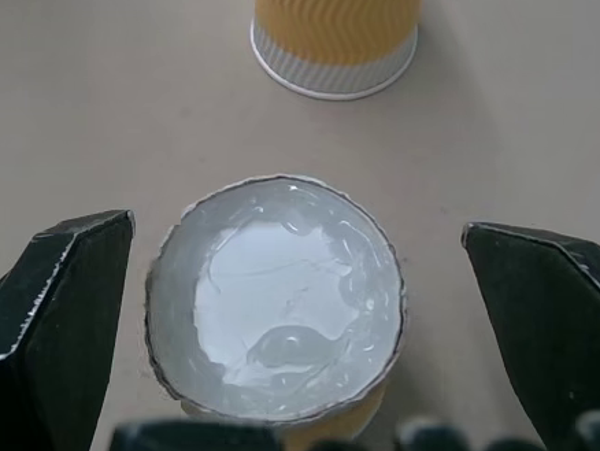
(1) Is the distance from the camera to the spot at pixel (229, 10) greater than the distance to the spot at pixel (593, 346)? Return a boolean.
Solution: True
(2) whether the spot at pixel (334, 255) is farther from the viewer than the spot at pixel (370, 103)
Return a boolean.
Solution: False
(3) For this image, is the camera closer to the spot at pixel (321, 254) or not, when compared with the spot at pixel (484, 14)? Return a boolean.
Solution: True
